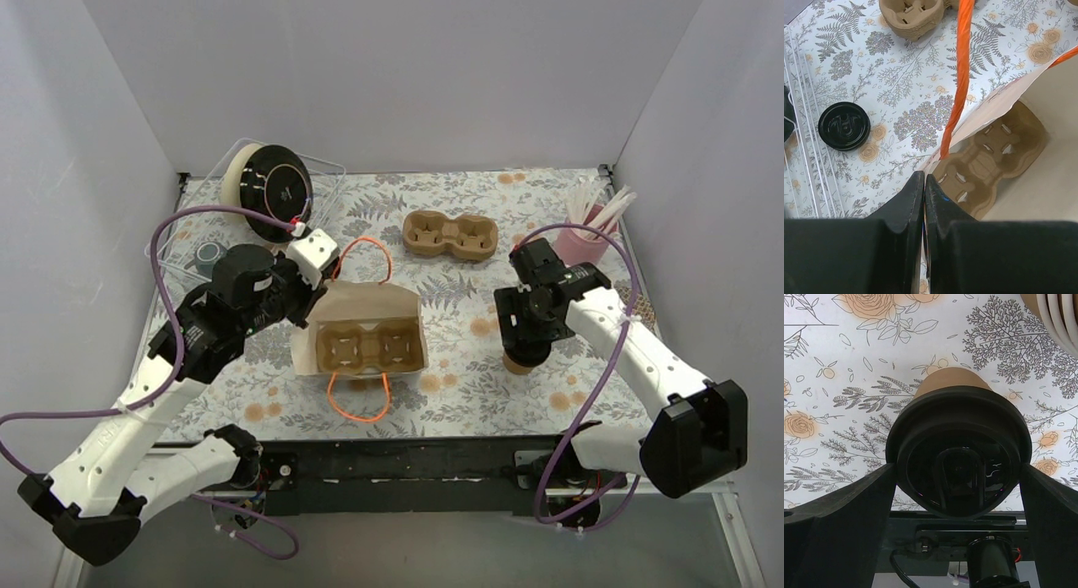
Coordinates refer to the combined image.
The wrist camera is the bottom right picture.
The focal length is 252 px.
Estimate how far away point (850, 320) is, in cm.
19.3
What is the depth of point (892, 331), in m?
0.20
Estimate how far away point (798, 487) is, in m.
0.28
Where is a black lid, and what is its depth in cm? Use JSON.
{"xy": [959, 441], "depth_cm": 12.9}
